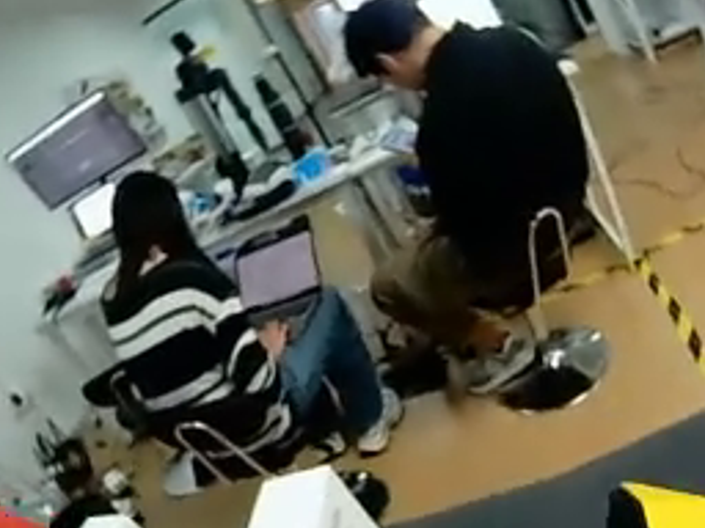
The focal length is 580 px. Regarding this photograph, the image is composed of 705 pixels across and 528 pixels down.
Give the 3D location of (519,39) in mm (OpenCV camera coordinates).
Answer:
(380, -490, 1186)

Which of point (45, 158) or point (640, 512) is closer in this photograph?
point (640, 512)

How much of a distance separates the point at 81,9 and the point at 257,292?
166.56 inches

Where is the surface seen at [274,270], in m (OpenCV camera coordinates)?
(-0.235, 0.021, 1.732)

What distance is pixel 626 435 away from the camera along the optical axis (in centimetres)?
132.6

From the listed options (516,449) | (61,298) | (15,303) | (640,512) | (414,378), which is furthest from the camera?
(15,303)

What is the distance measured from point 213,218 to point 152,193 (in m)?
0.734

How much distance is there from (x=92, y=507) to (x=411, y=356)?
4.177 ft

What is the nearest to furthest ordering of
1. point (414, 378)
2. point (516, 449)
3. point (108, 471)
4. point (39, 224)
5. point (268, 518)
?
1. point (268, 518)
2. point (516, 449)
3. point (414, 378)
4. point (108, 471)
5. point (39, 224)

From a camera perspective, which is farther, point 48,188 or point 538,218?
point 48,188

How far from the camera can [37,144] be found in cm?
224.5

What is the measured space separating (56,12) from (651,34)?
4.865 m

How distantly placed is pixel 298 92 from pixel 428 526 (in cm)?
525.6

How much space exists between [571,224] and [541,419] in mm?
565

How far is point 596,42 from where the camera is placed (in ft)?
15.889

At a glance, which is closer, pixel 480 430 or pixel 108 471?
pixel 480 430

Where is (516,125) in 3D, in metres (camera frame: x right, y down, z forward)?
(0.353, -0.291, 1.178)

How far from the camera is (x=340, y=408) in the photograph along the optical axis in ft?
5.750

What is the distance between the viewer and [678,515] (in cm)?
7.8

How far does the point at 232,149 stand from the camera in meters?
3.968

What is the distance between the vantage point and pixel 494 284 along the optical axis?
4.652 feet

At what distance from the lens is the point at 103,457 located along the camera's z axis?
2.612m

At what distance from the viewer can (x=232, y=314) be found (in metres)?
1.172
